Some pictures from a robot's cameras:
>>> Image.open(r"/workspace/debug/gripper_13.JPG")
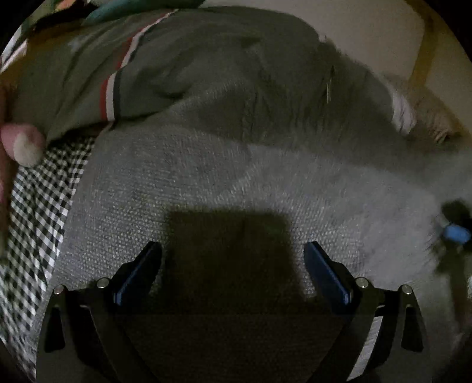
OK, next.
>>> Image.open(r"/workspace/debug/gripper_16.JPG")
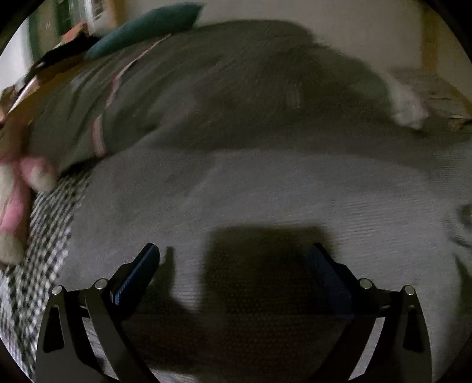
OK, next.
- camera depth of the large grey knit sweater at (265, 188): 0.130 meters
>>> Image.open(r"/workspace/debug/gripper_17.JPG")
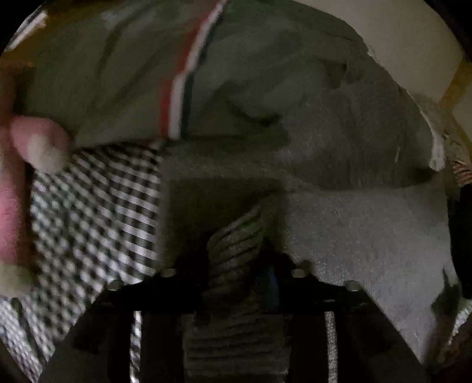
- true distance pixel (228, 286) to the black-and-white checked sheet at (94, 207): 0.161 meters
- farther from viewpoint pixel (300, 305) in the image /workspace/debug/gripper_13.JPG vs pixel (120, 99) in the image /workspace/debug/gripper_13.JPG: Pixel (120, 99) in the image /workspace/debug/gripper_13.JPG
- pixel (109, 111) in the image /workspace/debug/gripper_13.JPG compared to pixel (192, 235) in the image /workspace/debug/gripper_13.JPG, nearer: Pixel (192, 235) in the image /workspace/debug/gripper_13.JPG
